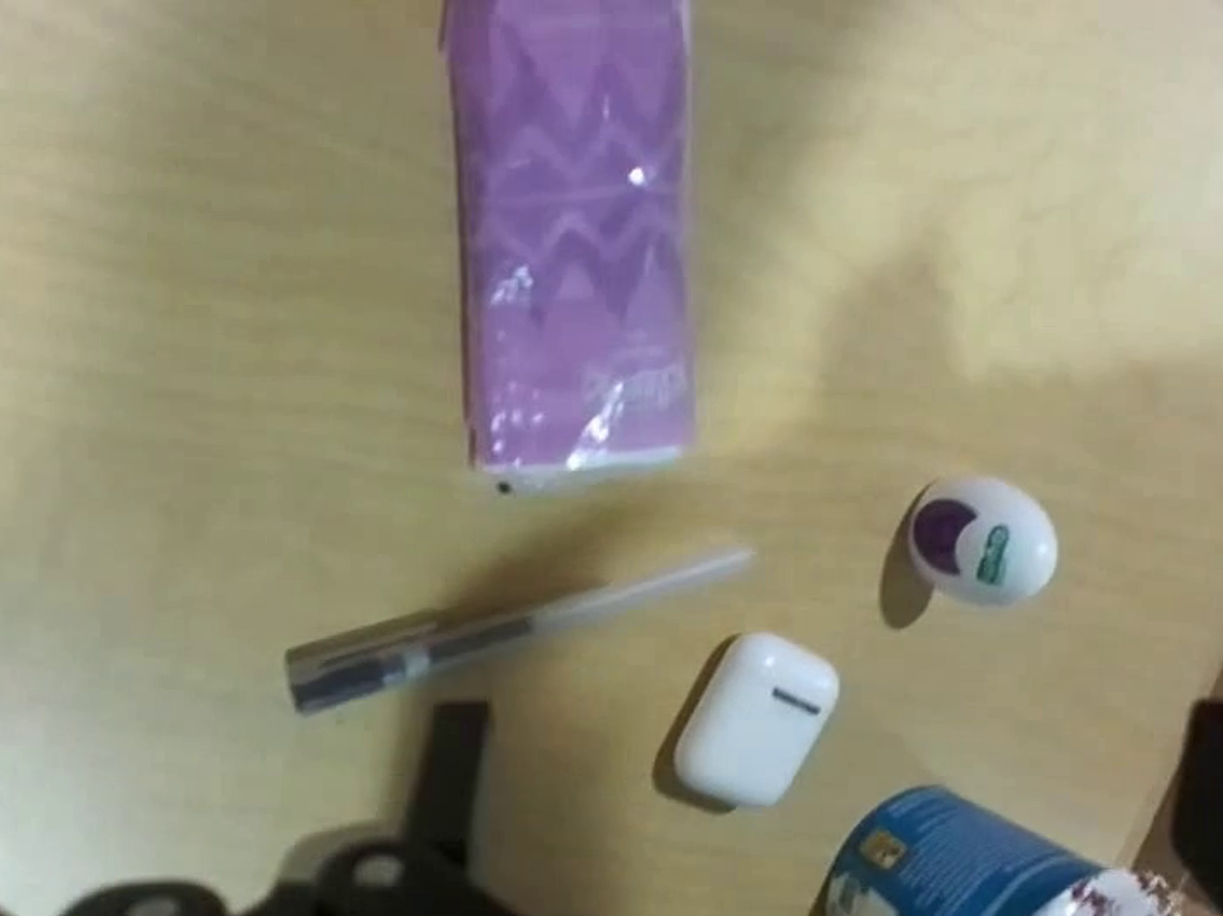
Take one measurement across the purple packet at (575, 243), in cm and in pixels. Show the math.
Actual size: about 5.5 cm
Endpoints: (460, 245), (688, 243)
Size in the image = sqrt((688 - 460)^2 + (245 - 243)^2) = 228 px
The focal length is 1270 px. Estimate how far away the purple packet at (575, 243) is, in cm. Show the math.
Depth = focal length * actual size / size in the image = 1270 * 5.5 / 228 = 30.6 cm
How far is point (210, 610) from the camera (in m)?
0.304
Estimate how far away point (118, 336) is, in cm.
27.3
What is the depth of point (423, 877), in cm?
11.6
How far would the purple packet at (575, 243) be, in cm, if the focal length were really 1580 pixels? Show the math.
Depth = focal length * actual size / size in the image = 1580 * 5.5 / 228 = 38.1 cm
